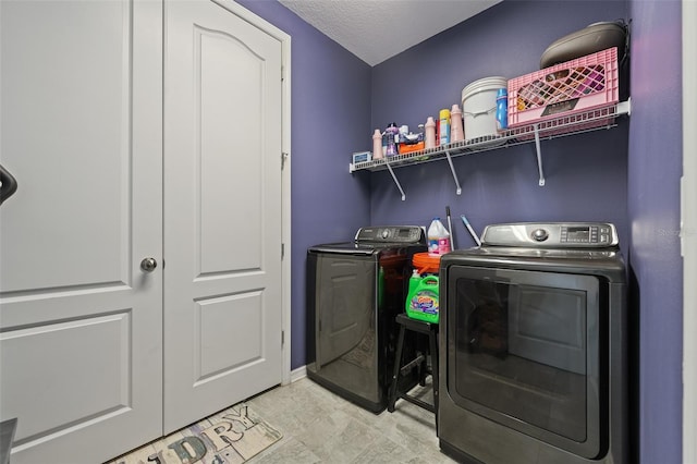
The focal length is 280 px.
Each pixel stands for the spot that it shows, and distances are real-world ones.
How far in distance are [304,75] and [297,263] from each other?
4.67 feet

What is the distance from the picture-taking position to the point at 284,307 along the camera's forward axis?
6.63 feet

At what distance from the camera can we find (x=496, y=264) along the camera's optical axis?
3.98 ft

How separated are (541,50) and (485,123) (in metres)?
0.59

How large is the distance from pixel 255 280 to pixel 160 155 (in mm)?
892

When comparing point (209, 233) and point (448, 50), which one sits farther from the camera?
point (448, 50)

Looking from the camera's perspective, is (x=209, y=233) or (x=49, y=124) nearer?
(x=49, y=124)

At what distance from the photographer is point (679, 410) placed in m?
0.45

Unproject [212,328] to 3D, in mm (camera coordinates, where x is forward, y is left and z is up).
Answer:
(1672, 797, -567)

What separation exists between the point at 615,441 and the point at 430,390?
111 centimetres

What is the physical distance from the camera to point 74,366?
124 cm

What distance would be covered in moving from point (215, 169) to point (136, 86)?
1.68 feet

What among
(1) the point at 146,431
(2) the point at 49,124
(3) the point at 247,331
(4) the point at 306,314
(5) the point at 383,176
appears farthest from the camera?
(5) the point at 383,176

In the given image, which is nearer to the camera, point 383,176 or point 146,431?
point 146,431

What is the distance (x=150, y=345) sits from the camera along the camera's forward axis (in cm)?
144

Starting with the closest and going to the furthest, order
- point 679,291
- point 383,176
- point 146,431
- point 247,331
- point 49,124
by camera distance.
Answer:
point 679,291, point 49,124, point 146,431, point 247,331, point 383,176

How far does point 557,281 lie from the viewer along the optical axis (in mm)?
1073

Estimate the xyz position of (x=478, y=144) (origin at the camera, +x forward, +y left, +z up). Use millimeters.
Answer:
(1797, -822, 554)

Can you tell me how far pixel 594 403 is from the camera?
1006 mm

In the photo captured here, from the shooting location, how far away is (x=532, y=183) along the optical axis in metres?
1.83

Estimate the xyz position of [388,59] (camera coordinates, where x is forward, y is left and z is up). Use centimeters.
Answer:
(261, -36, 158)

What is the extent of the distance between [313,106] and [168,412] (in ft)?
7.10

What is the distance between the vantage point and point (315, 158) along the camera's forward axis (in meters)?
2.23
